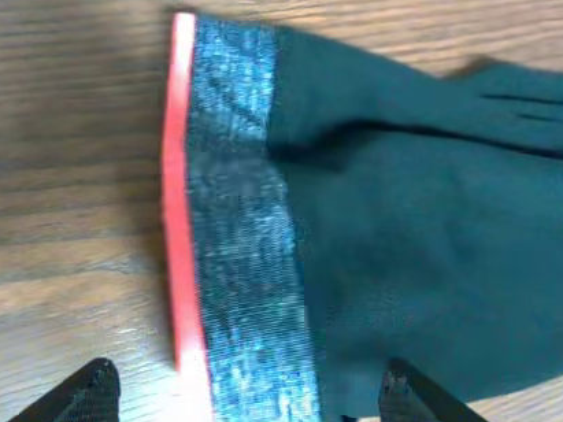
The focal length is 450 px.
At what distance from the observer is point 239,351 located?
0.178 meters

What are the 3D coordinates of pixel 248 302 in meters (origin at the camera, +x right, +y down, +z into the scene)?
(-0.014, 0.038, 0.184)

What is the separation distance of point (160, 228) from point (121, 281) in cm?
3.0

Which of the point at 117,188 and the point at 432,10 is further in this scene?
the point at 432,10

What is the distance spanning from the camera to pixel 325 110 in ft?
0.772

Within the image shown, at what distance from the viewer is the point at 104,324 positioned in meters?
0.190

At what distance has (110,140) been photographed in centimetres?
20.1

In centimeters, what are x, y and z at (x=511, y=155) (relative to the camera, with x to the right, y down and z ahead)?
(13.4, -3.2, 27.4)

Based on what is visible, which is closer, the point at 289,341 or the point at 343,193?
the point at 289,341

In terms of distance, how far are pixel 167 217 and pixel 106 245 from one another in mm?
35

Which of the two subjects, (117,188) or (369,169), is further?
(369,169)

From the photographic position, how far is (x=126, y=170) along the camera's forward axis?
0.662 feet

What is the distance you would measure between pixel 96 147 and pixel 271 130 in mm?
84

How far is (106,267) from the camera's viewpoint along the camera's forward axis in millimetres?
193

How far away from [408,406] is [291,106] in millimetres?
171

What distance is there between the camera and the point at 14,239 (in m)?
0.182

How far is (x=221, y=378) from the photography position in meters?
0.174

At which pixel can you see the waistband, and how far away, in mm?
(245, 224), 192 mm
